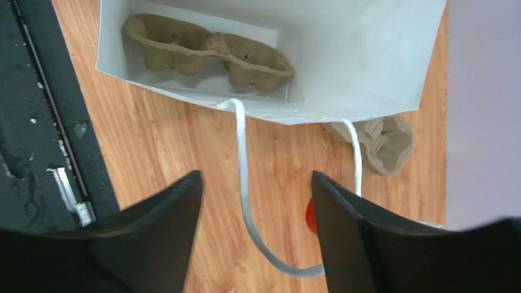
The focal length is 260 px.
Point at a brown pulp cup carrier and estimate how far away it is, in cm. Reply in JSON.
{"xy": [255, 55], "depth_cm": 40.2}
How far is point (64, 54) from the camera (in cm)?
32.6
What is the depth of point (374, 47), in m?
0.23
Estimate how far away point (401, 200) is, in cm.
60.2
